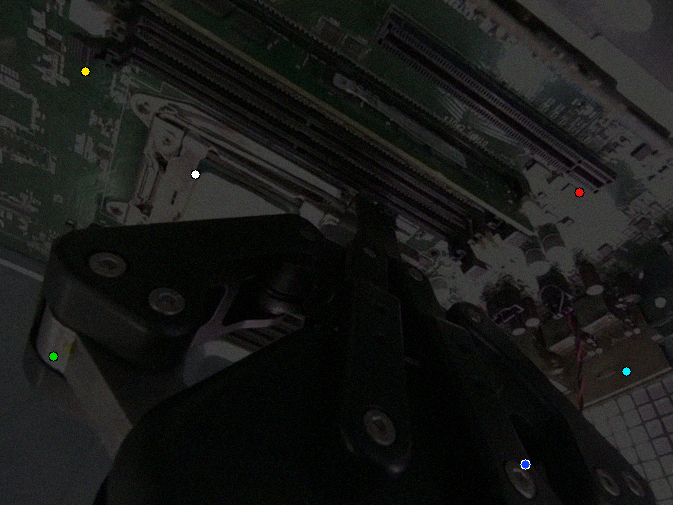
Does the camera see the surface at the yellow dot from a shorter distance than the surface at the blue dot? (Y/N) N
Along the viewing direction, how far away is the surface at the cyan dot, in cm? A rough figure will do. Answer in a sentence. Measured from the camera, the surface at the cyan dot is 17 cm away.
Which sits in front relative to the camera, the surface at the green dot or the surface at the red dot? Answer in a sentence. Between the surface at the green dot and the surface at the red dot, the one more in the foreground is the surface at the green dot.
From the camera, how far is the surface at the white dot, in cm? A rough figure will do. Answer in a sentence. The estimated depth of the surface at the white dot from the camera is 16 cm.
